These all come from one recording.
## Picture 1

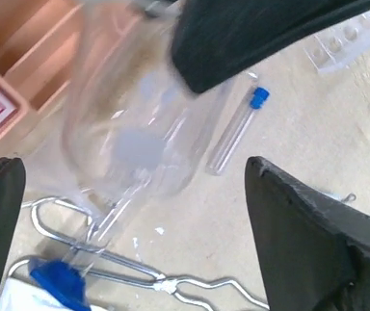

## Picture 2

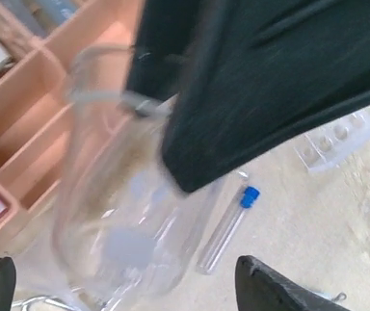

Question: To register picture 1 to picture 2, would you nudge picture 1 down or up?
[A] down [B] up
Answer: A

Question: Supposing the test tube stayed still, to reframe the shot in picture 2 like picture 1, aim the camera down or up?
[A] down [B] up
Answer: A

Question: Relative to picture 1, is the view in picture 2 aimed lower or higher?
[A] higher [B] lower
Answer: A

